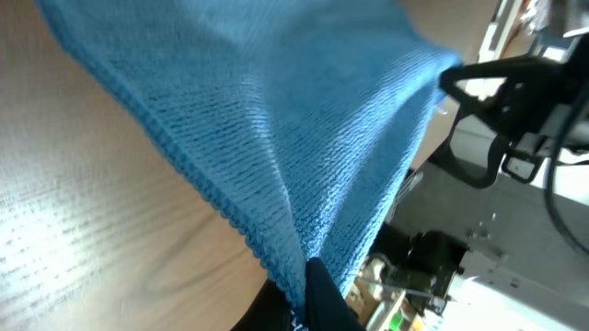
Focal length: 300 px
Work out how far the point at <427, 23> is from the camera's viewpoint. (Unit: cm) Use a full sentence.
=> The depth at the point at <427, 23> is 42.1 cm.
depth of the point at <19, 295>
(Unit: cm) Use a full sentence.
=> The point at <19, 295> lies at roughly 14.5 cm from the camera.
Depth to the point at <72, 100>, please. (Unit: cm) Use a full sentence.
=> The distance from the camera to the point at <72, 100> comes out to 12.9 cm.
Need to know the nearer one: the point at <192, 246> or the point at <43, 30>. Use a full sentence.
=> Comparing the point at <192, 246> with the point at <43, 30>, the nearer to the camera is the point at <43, 30>.
camera to the point at <561, 266> distance pls
(Unit: cm) Use a full sentence.
=> Along the camera's viewing axis, the point at <561, 266> is 255.6 cm out.
Distance, the point at <223, 14> to the point at <561, 266>? (Unit: cm) Use a full sentence.
=> Measured in 3D, the distance from the point at <223, 14> to the point at <561, 266> is 347.5 cm.
